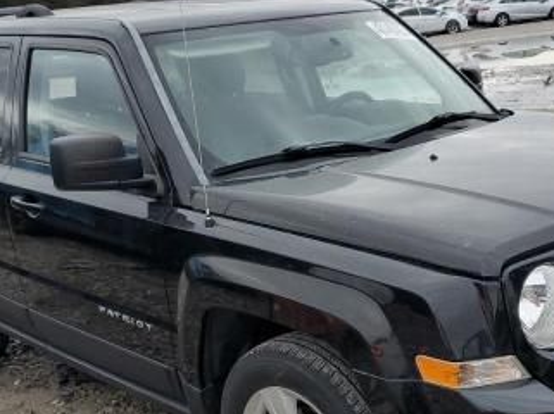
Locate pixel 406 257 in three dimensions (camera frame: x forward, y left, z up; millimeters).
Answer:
(2698, -373, -147)

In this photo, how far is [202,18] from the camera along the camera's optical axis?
4.02 meters

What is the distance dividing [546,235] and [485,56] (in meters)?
22.6

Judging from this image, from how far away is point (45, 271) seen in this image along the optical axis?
4.28 metres

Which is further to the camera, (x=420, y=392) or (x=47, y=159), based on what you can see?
(x=47, y=159)

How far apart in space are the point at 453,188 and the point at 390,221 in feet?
1.11

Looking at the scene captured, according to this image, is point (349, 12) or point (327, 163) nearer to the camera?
point (327, 163)

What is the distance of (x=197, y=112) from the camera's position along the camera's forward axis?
11.9ft

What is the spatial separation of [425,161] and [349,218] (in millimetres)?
643

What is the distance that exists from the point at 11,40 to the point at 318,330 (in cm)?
235

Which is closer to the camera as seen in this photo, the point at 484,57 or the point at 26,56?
the point at 26,56

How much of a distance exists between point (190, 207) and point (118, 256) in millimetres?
520

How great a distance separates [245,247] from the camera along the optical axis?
3.13 meters

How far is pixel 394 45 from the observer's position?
451 cm

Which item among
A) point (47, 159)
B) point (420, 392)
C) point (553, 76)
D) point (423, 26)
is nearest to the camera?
point (420, 392)

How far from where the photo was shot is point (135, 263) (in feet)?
12.1

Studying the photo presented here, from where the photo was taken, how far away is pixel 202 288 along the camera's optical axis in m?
3.30

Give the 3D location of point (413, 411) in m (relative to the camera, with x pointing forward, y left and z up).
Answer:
(2.67, -0.39, -0.59)

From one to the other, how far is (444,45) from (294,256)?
96.2 ft

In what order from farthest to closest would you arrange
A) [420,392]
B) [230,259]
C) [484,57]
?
[484,57] → [230,259] → [420,392]

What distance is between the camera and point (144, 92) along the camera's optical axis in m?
3.62

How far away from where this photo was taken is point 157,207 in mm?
3520

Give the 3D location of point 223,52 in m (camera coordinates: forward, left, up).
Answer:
(3.90, 0.22, 0.63)
